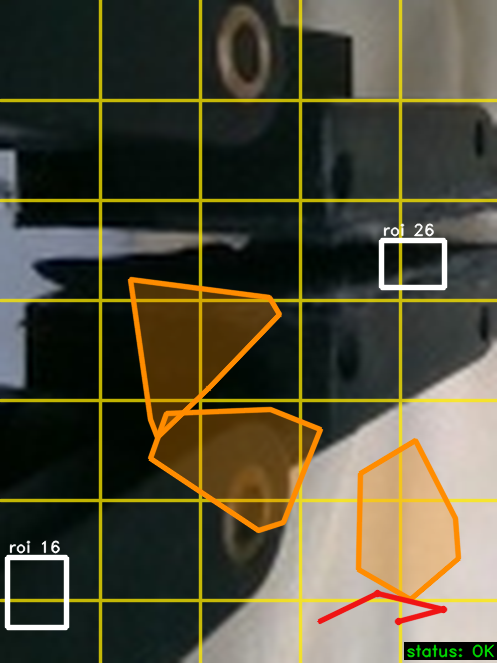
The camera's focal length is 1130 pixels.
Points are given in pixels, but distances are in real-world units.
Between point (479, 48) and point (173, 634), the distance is 8.4 cm.
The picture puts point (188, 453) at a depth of 7.5 cm.
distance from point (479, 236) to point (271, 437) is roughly 5.9 cm
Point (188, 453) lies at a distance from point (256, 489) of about 0.9 cm.
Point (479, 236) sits 13.2 cm from the camera.
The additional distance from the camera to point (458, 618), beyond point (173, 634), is 9.1 cm.
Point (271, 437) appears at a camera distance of 8.3 cm.
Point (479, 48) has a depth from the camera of 13.2 cm.
